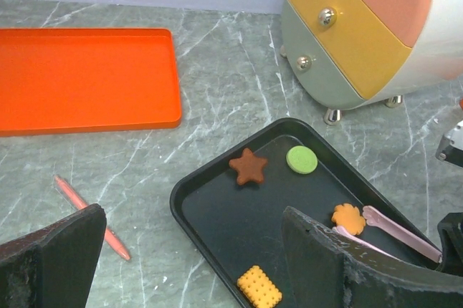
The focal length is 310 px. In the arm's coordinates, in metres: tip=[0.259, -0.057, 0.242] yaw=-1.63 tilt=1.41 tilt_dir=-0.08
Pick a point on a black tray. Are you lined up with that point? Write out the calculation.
Black tray: pixel (226, 214)
Going straight down, the gripper lands at: (174, 290)
Gap right in the image ≈ 0.061 m
Gap up in the image ≈ 0.095 m
Image right, in the arm's axes = (cos(yaw), sin(yaw)) = (cos(-1.63), sin(-1.63)) = (-0.059, -0.998)
Image up, in the arm's axes = (-sin(yaw), cos(yaw)) = (0.998, -0.059)
Move = gap right * image right + gap up * image up = 0.061 * (-0.059, -0.998) + 0.095 * (0.998, -0.059) = (0.091, -0.066) m
Target = tip + move = (0.259, -0.057) + (0.091, -0.066) = (0.350, -0.123) m
Length of the move = sqrt(0.091^2 + (-0.066)^2) = 0.112 m
Lined up (within 0.02 m)? 0.112 >= 0.02, so no
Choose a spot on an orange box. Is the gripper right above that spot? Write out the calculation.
Orange box: pixel (47, 80)
Going straight down, the gripper lands at: (174, 290)
Gap right in the image ≈ -0.212 m
Gap up in the image ≈ 0.295 m
Image right, in the arm's axes = (cos(yaw), sin(yaw)) = (cos(-1.63), sin(-1.63)) = (-0.059, -0.998)
Image up, in the arm's axes = (-sin(yaw), cos(yaw)) = (0.998, -0.059)
Move = gap right * image right + gap up * image up = -0.212 * (-0.059, -0.998) + 0.295 * (0.998, -0.059) = (0.307, 0.194) m
Target = tip + move = (0.259, -0.057) + (0.307, 0.194) = (0.566, 0.137) m
Length of the move = sqrt(0.307^2 + 0.194^2) = 0.363 m
Lined up (within 0.02 m)? 0.363 >= 0.02, so no
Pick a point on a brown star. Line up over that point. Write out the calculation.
Brown star: pixel (248, 165)
Going straight down, the gripper lands at: (174, 290)
Gap right in the image ≈ 0.088 m
Gap up in the image ≈ 0.158 m
Image right, in the arm's axes = (cos(yaw), sin(yaw)) = (cos(-1.63), sin(-1.63)) = (-0.059, -0.998)
Image up, in the arm's axes = (-sin(yaw), cos(yaw)) = (0.998, -0.059)
Move = gap right * image right + gap up * image up = 0.088 * (-0.059, -0.998) + 0.158 * (0.998, -0.059) = (0.152, -0.097) m
Target = tip + move = (0.259, -0.057) + (0.152, -0.097) = (0.411, -0.154) m
Length of the move = sqrt(0.152^2 + (-0.097)^2) = 0.180 m
Lined up already (within 0.02 m)? 0.180 >= 0.02, so no
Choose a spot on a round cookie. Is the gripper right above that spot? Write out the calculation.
Round cookie: pixel (300, 157)
Going straight down, the gripper lands at: (174, 290)
Gap right in the image ≈ 0.168 m
Gap up in the image ≈ 0.181 m
Image right, in the arm's axes = (cos(yaw), sin(yaw)) = (cos(-1.63), sin(-1.63)) = (-0.059, -0.998)
Image up, in the arm's axes = (-sin(yaw), cos(yaw)) = (0.998, -0.059)
Move = gap right * image right + gap up * image up = 0.168 * (-0.059, -0.998) + 0.181 * (0.998, -0.059) = (0.171, -0.178) m
Target = tip + move = (0.259, -0.057) + (0.171, -0.178) = (0.430, -0.235) m
Length of the move = sqrt(0.171^2 + (-0.178)^2) = 0.247 m
Lined up (within 0.02 m)? 0.247 >= 0.02, so no
